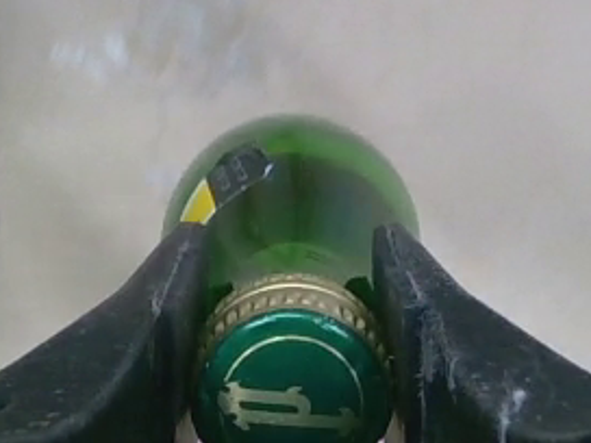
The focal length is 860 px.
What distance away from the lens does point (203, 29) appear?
0.464m

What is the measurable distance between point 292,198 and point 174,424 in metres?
0.082

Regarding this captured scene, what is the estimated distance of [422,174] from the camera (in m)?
0.480

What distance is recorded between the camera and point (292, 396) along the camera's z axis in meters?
0.113

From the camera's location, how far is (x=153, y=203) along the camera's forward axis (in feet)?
1.503

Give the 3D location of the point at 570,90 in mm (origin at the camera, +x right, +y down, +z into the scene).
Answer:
(161, -77, 494)

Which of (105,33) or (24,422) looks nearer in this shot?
(24,422)

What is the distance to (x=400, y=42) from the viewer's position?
1.575ft

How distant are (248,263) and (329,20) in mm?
353

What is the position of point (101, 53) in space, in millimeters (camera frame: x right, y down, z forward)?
(-105, -91, 455)

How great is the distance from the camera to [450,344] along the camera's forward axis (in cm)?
9.1

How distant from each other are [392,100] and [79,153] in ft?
0.572

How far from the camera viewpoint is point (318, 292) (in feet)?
0.388

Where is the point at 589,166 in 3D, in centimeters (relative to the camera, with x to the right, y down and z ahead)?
(17.2, -3.2, 49.5)

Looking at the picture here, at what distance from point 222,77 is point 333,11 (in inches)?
2.89

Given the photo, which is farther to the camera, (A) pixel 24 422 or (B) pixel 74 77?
(B) pixel 74 77

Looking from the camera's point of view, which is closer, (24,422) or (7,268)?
(24,422)

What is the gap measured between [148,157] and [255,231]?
315 mm

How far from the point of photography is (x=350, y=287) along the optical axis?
124 mm

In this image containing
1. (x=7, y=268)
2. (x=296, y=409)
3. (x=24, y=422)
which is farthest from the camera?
(x=7, y=268)

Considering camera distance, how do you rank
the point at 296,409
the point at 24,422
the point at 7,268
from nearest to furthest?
the point at 24,422 < the point at 296,409 < the point at 7,268

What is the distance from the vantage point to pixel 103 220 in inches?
17.88
